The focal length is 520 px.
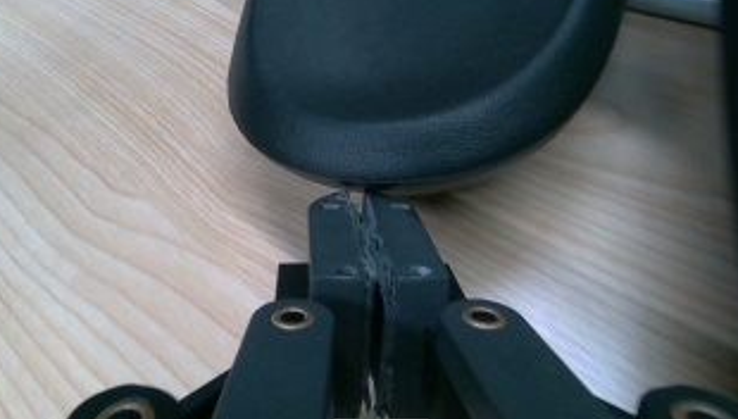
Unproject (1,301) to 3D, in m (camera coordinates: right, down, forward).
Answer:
(-0.114, 0.029, 0.149)

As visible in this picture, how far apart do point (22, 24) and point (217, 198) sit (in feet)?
0.55

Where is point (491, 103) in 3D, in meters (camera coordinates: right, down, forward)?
(0.021, -0.018, 0.091)

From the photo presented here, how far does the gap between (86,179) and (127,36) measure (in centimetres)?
7.3

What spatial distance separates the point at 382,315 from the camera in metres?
0.08

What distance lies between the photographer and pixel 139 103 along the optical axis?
0.18 metres

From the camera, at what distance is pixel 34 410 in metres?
0.13

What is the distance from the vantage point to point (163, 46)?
7.79 inches

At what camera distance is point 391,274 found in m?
0.08

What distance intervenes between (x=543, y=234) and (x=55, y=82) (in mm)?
195

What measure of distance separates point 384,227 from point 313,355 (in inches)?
1.24

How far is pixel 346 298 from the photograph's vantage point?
79 mm

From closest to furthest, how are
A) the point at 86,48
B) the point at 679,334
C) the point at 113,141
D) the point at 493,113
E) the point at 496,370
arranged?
the point at 496,370, the point at 493,113, the point at 679,334, the point at 113,141, the point at 86,48

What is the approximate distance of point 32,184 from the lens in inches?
6.82

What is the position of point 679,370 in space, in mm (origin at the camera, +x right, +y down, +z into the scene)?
(61, 32, 109)

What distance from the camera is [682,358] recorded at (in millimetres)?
110

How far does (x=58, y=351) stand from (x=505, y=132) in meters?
0.13

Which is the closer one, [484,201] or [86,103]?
[484,201]

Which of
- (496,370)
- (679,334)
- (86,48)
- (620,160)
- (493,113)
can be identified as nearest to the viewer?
(496,370)

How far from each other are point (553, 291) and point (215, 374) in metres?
0.08

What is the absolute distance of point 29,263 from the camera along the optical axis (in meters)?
0.15

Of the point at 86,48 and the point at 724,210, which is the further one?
the point at 86,48

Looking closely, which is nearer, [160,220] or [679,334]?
[679,334]
